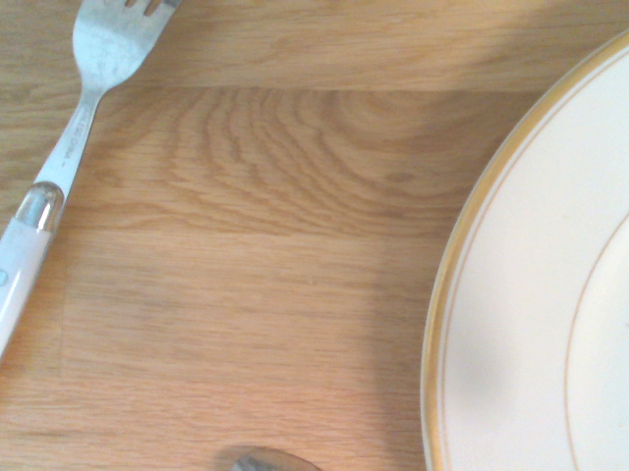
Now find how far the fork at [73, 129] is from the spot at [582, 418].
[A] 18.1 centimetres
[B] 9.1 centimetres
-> A
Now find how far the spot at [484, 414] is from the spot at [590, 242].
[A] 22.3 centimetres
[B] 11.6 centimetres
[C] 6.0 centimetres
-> C
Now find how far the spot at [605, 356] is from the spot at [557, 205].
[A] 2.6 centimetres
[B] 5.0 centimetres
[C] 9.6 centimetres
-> B
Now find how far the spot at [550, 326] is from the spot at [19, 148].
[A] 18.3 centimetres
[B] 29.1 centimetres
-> A
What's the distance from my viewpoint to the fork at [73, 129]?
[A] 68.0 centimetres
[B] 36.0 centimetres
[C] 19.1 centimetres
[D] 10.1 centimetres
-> C
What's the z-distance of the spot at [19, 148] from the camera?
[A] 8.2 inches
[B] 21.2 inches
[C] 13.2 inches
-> A
